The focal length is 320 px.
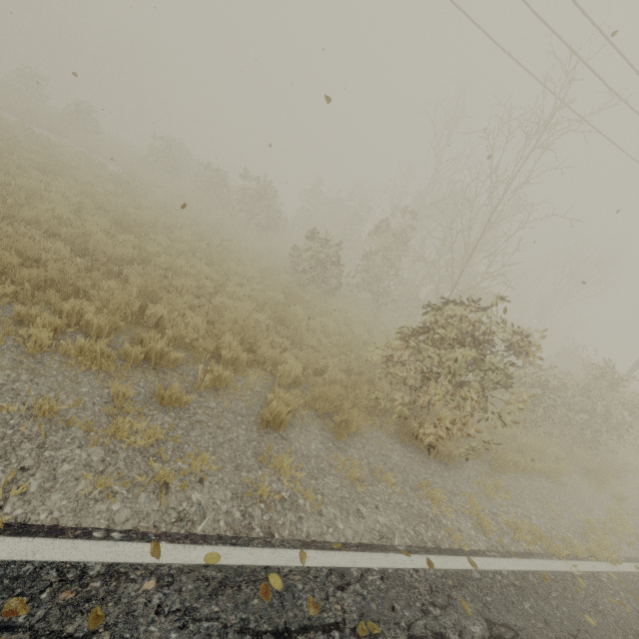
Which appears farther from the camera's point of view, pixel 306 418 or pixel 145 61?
pixel 145 61

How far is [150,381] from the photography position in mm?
4609

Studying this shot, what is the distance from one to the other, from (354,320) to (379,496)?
27.0ft

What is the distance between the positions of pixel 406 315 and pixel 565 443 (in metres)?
9.46

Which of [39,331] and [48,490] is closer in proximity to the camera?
[48,490]

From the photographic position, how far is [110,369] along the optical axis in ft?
14.5

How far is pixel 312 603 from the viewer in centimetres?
283

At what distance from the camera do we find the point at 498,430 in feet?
29.7

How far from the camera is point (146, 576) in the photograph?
2.48 m

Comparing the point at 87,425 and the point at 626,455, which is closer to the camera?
the point at 87,425

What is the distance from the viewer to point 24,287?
4.97 meters

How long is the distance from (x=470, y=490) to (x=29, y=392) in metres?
7.03

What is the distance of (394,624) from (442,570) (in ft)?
3.87

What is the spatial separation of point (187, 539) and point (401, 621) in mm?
2197

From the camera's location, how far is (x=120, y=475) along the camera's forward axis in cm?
318

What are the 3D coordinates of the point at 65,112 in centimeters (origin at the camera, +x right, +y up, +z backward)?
(-1886, 1538, -2372)

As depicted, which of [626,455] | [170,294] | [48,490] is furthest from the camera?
[626,455]

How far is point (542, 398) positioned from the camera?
10.7 metres

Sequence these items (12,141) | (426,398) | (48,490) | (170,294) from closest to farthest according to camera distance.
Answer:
(48,490)
(426,398)
(170,294)
(12,141)

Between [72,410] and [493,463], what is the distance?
7.98m

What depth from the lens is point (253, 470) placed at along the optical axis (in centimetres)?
407
